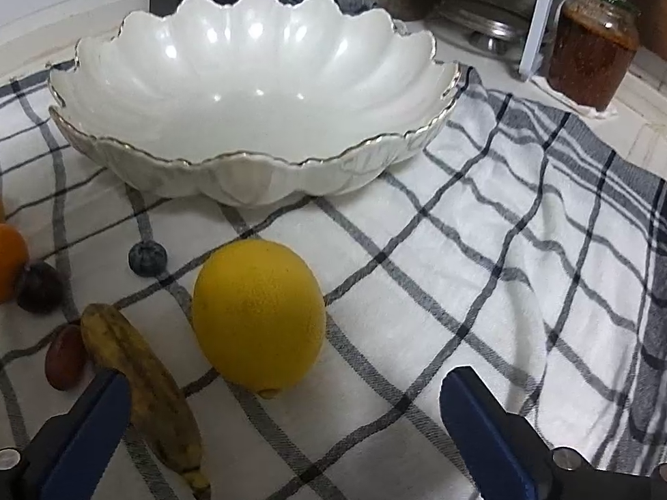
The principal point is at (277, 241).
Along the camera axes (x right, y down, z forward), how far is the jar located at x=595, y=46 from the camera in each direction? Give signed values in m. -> (0.335, -0.223, 0.322)
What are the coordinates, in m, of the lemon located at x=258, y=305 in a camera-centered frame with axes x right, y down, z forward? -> (-0.010, 0.019, 0.152)
